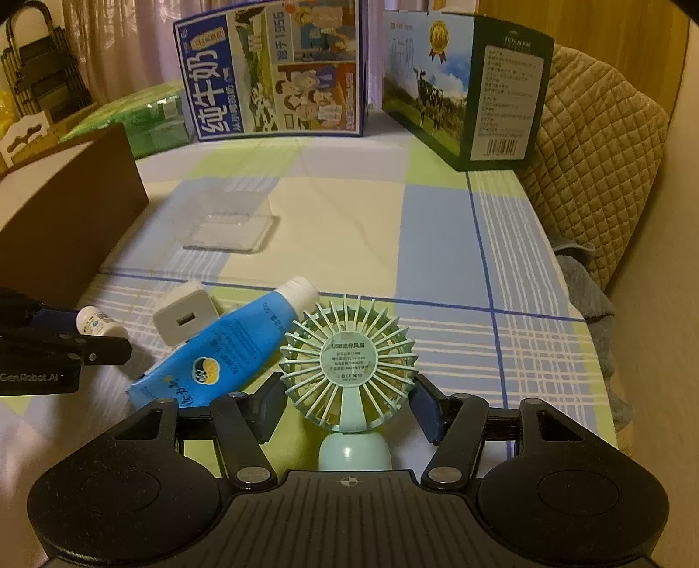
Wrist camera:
Along the viewing direction, how far away is the quilted chair at pixel (x=599, y=166)?
A. 28.3 inches B. 17.9 inches
B. 17.9 inches
Along the viewing direction, how far away is the spot at (x=180, y=158)?
A. 9.6 inches B. 31.1 inches C. 55.8 inches D. 17.3 inches
D. 17.3 inches
Along the viewing direction, how far away is the mint-green hand fan at pixel (x=347, y=363)?
A. 3.1 inches B. 2.0 inches C. 7.5 inches D. 4.8 inches
D. 4.8 inches
